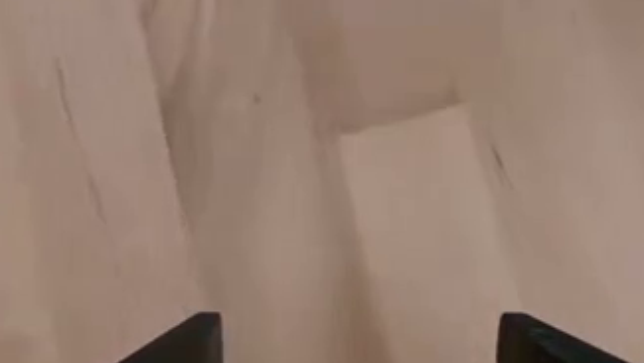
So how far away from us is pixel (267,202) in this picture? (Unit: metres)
0.196
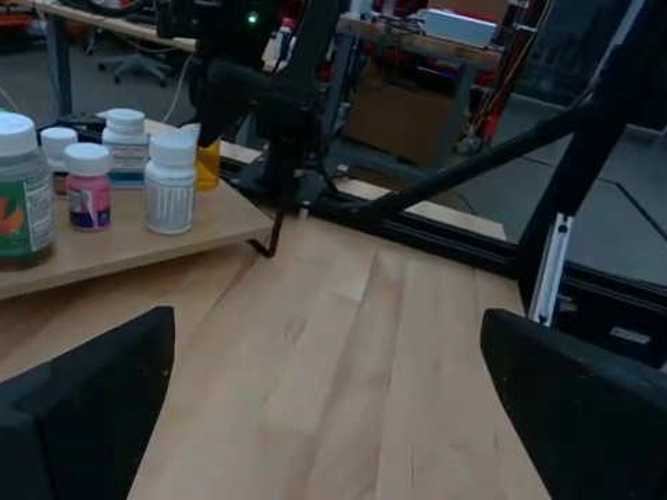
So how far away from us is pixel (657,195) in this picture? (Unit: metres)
3.925
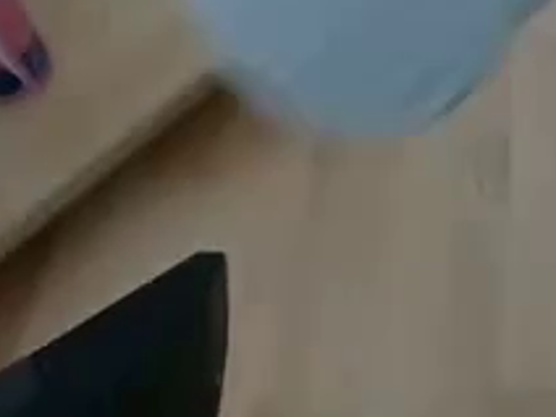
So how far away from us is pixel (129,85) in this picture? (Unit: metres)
0.396
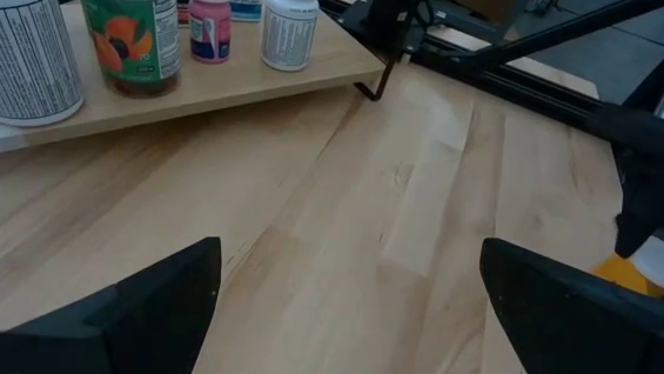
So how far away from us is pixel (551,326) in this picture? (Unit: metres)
0.081
